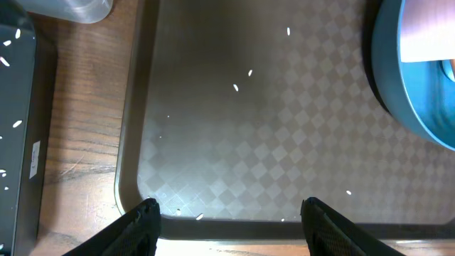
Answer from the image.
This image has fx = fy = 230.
Tell me whether the jaws would still fall short of the dark brown serving tray at <245, 141> once pushed 10 inches along their axis. Write 1 for yes and 0 for no. 0
How big is the sideways gap from the hand to the dark brown serving tray at <245, 141>, and which way? Tell me briefly. 0.6 inches right or so.
